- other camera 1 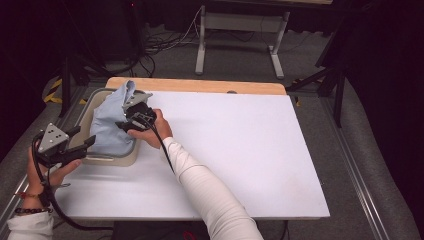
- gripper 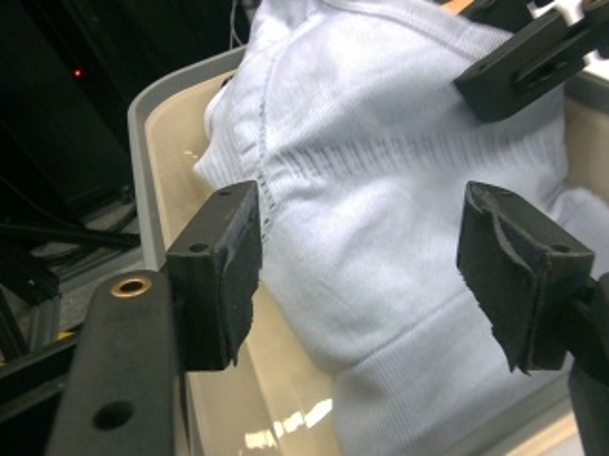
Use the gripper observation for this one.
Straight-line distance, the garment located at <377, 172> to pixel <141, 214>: 10 cm.
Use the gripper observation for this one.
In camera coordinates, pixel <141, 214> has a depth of 18 cm.
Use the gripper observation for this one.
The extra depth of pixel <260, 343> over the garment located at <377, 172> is 5 cm.
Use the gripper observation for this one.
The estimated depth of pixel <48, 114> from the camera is 121 cm.
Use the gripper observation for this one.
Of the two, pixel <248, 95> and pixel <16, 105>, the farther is pixel <16, 105>.
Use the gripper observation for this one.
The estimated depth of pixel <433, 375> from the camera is 15 cm.
